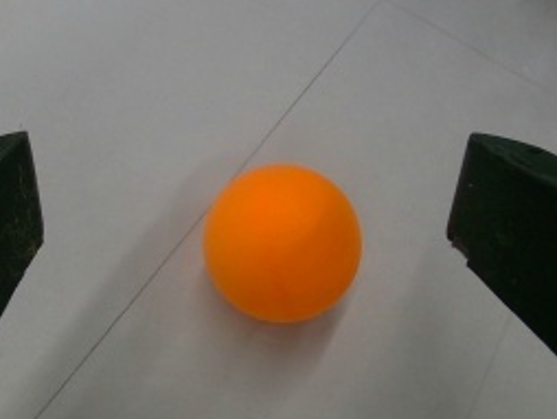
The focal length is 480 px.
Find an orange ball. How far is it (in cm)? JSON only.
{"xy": [281, 244], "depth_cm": 10.6}
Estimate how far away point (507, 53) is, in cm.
18.8
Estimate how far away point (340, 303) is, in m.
0.139
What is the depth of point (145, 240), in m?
0.142
